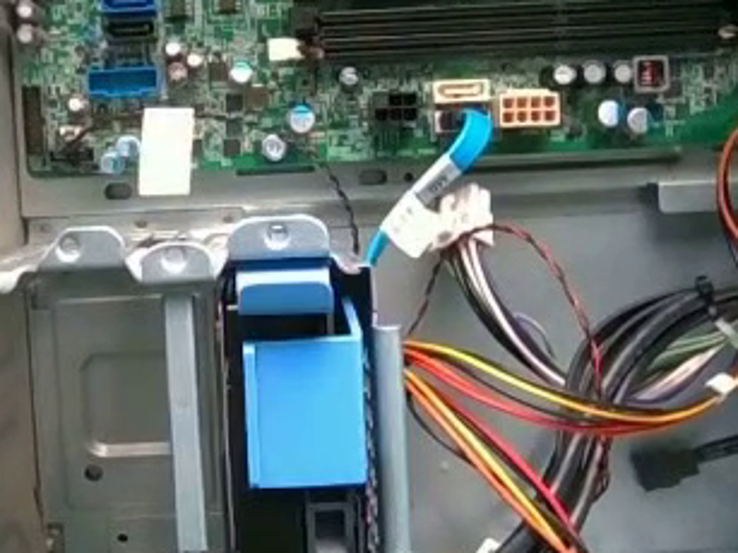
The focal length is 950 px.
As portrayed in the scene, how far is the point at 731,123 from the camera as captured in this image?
316 millimetres

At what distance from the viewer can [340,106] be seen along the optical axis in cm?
30.0

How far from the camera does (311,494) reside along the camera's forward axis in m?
0.17

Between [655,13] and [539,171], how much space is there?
6.0cm

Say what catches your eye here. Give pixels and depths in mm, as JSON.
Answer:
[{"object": "disk", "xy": [304, 397], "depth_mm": 167}]

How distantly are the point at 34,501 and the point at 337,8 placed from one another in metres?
0.18

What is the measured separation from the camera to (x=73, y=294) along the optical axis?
310 mm

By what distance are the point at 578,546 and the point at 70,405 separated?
0.17 m

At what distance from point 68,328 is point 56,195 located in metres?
0.04

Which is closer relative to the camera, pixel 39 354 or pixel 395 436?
pixel 395 436

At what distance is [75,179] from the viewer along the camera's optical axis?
0.984ft

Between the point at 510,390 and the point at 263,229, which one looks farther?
the point at 510,390

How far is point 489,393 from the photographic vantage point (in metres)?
0.26

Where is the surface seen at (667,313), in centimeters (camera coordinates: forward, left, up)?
(28.3, -8.3, -1.0)

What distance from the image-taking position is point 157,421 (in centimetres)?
31.8

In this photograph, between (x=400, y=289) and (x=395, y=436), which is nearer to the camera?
(x=395, y=436)

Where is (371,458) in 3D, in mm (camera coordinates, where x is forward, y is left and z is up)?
(177, 0, -33)

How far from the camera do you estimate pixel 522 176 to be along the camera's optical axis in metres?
0.32
